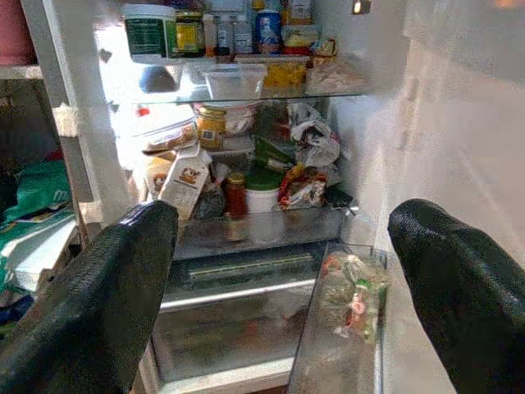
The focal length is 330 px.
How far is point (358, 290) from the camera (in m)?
0.532
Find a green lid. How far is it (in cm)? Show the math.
Pixel: (261, 180)
Endpoints: (247, 177), (280, 182)
Apparent size = sqrt((280 - 247)^2 + (182 - 177)^2) = 33 px
Physical size: about 7.3 cm
Distance from the camera = focal length * physical size / apparent size = 330 * 7.3 / 33 = 73.0 cm
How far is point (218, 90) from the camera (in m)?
0.575
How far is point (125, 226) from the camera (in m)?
0.075
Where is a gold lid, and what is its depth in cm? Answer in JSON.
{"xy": [235, 178], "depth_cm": 69.3}
